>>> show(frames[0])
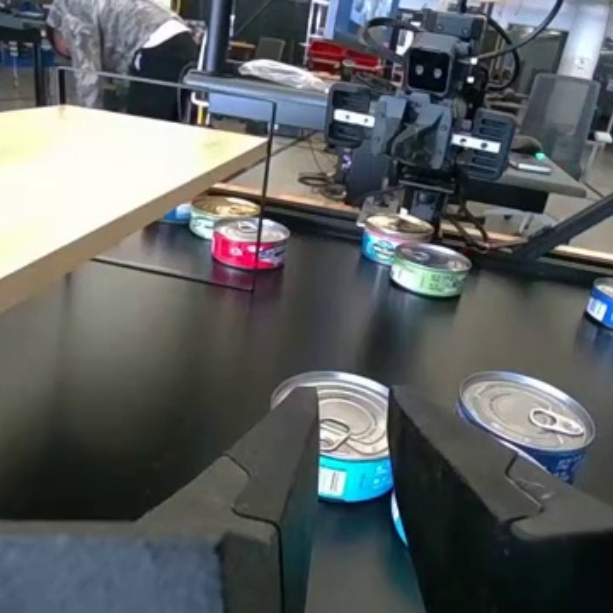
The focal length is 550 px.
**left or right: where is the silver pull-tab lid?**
Right.

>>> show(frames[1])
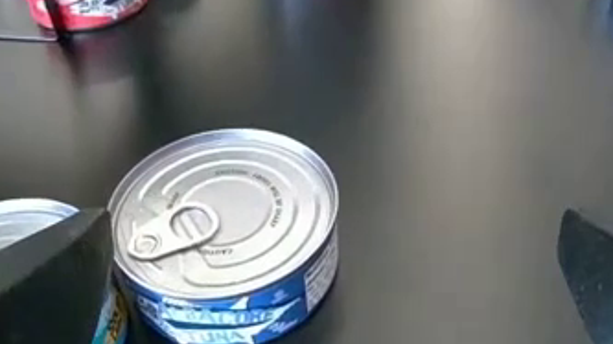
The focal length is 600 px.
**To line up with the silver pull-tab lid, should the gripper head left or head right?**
Left.

